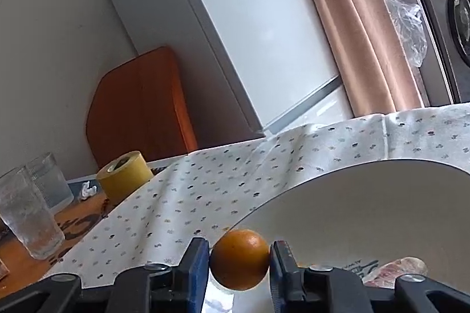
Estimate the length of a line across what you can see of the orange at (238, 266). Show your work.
True size ≈ 2.1 cm
Edges: (237, 292), (241, 228)
Size in pixels = √((241 − 237)² + (292 − 228)²) = 64 px
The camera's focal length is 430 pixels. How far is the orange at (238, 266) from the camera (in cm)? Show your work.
Depth = focal length × true size ÷ size in pixels = 430 × 2.1 ÷ 64 = 14.1 cm
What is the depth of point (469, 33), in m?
1.548
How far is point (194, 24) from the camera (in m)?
1.047
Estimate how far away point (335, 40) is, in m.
1.163
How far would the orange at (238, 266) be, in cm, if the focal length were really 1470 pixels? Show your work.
Depth = focal length × true size ÷ size in pixels = 1470 × 2.1 ÷ 64 = 48.2 cm
